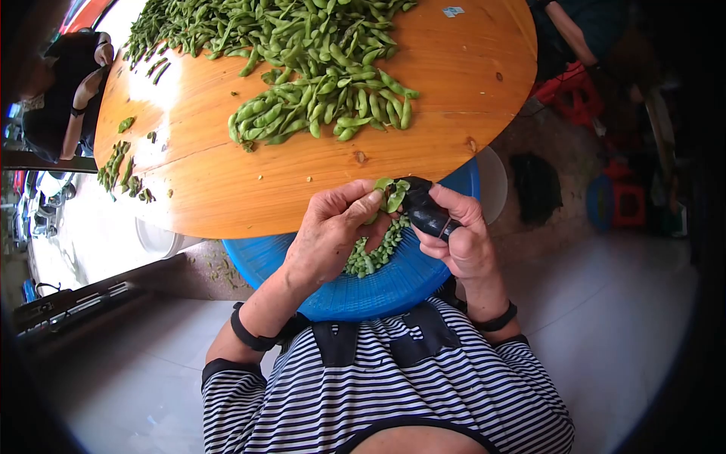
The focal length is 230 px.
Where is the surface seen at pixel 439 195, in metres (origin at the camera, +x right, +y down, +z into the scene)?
(0.088, -0.019, 0.220)

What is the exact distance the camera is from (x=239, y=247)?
0.342m

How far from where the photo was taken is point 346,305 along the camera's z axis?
1.142 feet

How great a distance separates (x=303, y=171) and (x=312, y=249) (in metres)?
0.120

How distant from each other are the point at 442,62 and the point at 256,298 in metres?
0.404

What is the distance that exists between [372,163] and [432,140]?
88 mm

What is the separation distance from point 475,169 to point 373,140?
0.164 meters

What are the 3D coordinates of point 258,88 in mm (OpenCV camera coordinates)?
(-133, -181, 280)

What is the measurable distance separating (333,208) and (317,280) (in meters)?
0.073

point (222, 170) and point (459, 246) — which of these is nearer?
point (459, 246)

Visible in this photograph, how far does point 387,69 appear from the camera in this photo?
27.6cm

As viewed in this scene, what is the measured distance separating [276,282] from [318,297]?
16.1 cm

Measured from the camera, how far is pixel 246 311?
237mm

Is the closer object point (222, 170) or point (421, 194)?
point (421, 194)

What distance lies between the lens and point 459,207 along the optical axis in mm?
219

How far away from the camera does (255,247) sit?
13.89 inches

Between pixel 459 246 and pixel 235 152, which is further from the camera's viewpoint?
pixel 235 152

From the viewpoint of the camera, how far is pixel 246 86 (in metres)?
0.279

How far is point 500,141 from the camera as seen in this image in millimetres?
1013

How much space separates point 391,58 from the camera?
27.5 centimetres

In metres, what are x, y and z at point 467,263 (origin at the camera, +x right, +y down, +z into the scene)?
(0.114, 0.049, 0.205)
